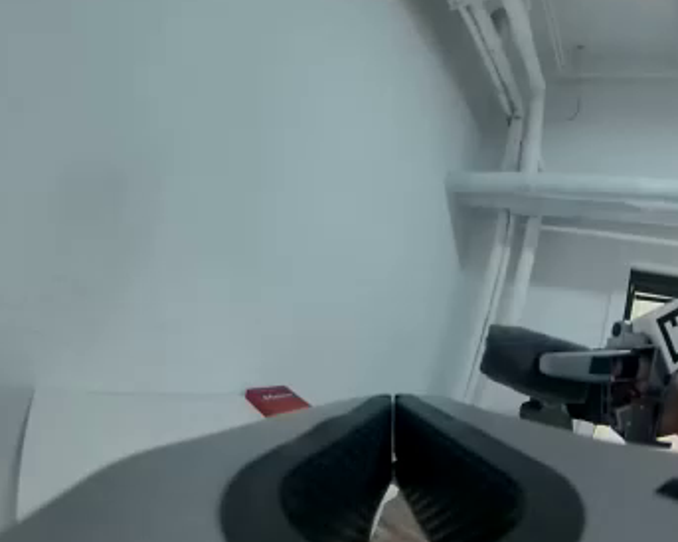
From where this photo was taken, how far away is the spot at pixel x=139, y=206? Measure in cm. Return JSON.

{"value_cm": 74.6}

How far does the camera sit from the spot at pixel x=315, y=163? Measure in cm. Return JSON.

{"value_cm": 108.7}

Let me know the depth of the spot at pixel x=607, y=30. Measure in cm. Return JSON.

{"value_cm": 107.0}

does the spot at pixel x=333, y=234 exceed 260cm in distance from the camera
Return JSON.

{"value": false}

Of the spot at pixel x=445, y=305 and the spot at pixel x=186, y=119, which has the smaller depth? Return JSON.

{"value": "spot at pixel x=186, y=119"}

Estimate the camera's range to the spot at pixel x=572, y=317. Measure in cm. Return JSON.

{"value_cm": 146.3}

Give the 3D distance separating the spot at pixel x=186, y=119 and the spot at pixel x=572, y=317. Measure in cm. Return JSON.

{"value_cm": 210.2}

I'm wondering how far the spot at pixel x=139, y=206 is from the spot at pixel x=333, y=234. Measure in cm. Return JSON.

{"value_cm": 69.5}

